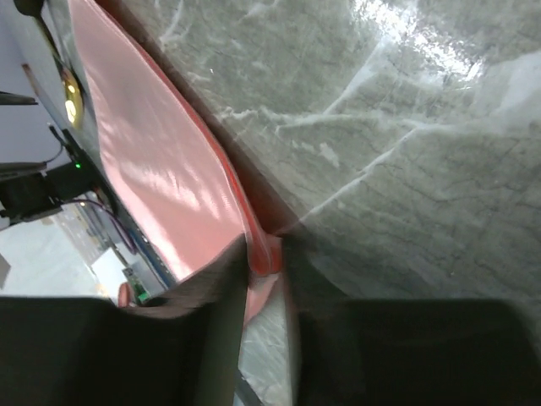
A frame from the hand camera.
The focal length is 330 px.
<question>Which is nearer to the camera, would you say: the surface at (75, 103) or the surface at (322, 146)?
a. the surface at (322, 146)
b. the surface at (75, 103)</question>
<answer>a</answer>
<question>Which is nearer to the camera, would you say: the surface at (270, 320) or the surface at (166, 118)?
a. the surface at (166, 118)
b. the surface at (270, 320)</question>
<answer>a</answer>
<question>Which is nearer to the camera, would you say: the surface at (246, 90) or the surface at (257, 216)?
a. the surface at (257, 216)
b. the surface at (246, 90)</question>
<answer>b</answer>
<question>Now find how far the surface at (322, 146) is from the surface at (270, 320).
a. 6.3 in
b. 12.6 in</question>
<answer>a</answer>
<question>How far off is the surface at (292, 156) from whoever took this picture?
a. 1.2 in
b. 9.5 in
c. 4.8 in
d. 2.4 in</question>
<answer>c</answer>
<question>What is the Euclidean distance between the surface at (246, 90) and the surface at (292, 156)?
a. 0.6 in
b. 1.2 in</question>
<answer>b</answer>
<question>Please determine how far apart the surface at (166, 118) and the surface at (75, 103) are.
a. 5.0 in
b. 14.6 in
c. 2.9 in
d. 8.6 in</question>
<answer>d</answer>
